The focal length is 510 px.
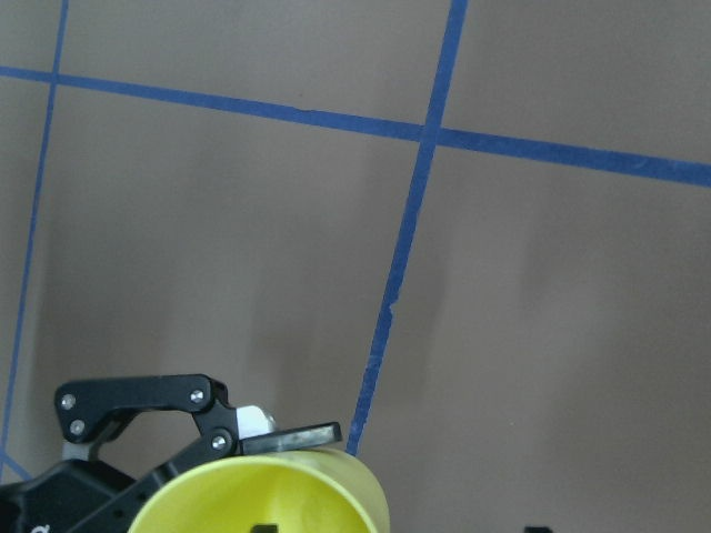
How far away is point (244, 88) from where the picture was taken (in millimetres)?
368

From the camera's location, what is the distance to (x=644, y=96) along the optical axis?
244 millimetres

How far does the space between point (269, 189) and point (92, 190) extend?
0.203 m

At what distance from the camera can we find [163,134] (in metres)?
0.411

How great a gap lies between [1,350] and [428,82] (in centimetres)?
52.4

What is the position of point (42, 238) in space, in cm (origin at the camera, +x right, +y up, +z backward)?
(-30.6, 2.6, -50.0)

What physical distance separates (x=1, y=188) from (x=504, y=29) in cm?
52.8

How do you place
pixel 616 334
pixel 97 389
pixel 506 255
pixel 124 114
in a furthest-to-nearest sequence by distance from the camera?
pixel 124 114, pixel 506 255, pixel 616 334, pixel 97 389

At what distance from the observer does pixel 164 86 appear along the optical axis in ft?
1.341

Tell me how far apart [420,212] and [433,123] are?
51 millimetres

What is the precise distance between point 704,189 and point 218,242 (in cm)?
30.3

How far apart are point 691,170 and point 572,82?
71 mm

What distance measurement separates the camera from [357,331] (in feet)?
1.065

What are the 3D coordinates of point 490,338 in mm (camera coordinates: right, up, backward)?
(74, -41, -282)

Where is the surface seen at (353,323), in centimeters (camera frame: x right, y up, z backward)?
(-0.1, -3.8, -32.6)

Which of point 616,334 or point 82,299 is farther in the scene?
point 82,299

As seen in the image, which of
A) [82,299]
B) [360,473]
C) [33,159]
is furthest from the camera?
[33,159]

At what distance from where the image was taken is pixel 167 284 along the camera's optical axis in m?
0.413

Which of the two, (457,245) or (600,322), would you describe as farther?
(457,245)

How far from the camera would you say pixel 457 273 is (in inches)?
11.45

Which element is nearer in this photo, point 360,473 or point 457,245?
point 360,473

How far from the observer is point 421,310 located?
0.302 meters

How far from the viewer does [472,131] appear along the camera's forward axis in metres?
0.285
